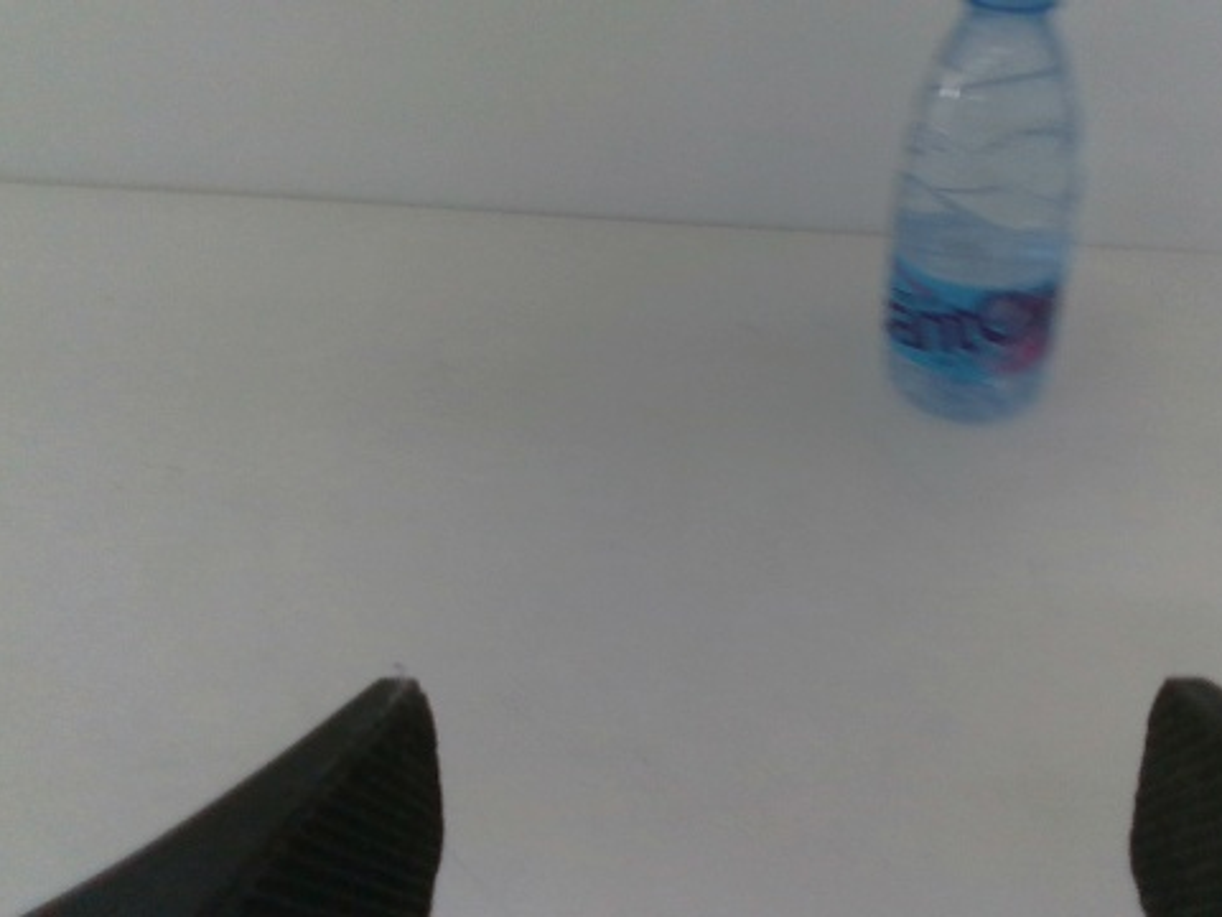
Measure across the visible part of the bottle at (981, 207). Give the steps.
True size ≈ 6.0 cm
Edges: (897, 199), (1069, 216)
Size in the image = √((1069 - 897)² + (216 - 199)²) = 173 px
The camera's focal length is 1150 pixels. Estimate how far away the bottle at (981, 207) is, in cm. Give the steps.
Distance = focal length × true size / size in the image = 1150 × 6.0 / 173 = 39.9 cm
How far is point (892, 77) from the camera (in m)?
0.525
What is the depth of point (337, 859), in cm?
9.2
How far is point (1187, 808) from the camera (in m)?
0.107
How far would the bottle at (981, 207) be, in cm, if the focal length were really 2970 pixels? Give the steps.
Distance = focal length × true size / size in the image = 2970 × 6.0 / 173 = 103.0 cm
